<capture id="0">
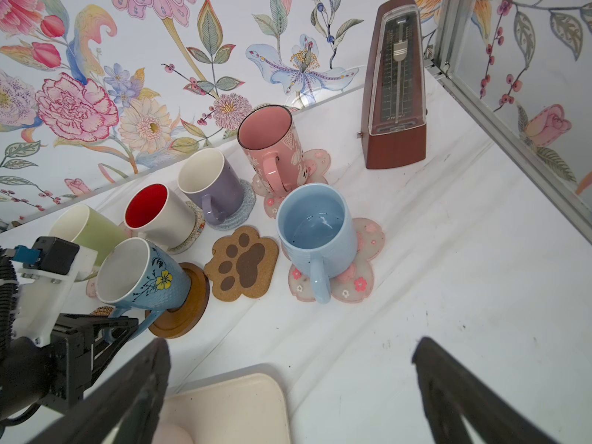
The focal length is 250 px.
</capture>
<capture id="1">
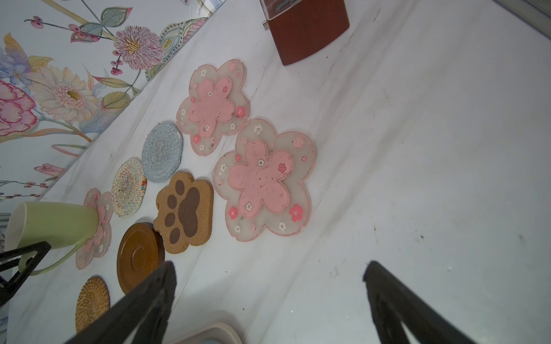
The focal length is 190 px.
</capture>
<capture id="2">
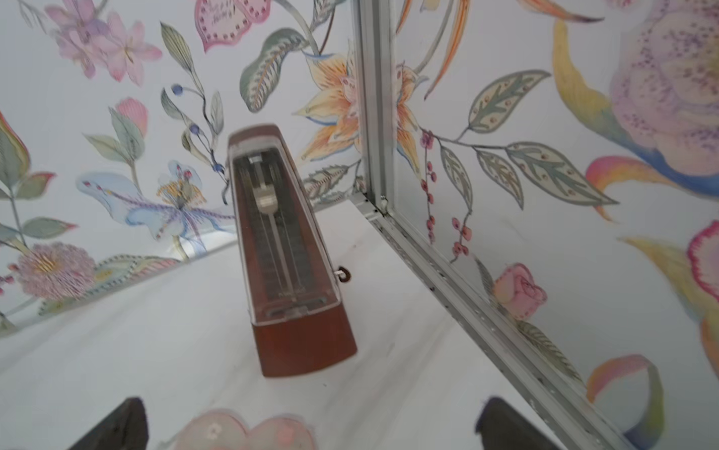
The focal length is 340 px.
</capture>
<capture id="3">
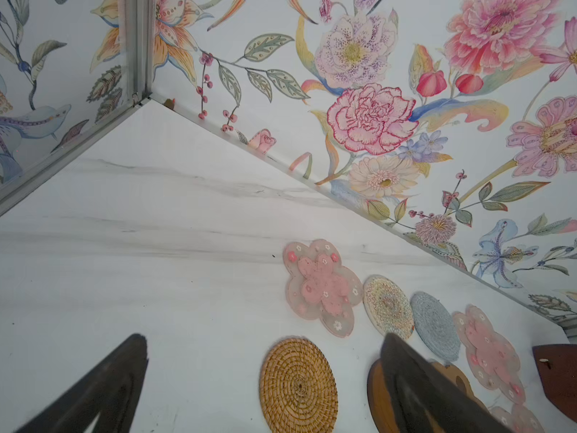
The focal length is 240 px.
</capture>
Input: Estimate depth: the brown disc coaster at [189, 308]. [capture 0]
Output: Roughly 38.2 cm from the viewpoint.
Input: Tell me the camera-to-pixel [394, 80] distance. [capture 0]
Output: Close to 31.7 cm.
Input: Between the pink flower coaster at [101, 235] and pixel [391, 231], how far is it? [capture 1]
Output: 50.2 cm
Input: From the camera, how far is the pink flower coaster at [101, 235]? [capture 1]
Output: 38.8 cm from the camera.
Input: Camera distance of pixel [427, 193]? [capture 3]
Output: Its depth is about 56.1 cm.
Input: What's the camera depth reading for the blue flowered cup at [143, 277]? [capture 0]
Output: Around 29.8 cm.
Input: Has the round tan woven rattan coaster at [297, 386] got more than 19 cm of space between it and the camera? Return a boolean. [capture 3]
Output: true
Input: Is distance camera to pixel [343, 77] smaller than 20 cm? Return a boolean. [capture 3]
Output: false
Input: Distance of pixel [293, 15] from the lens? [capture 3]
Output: It's roughly 38.1 cm from the lens.
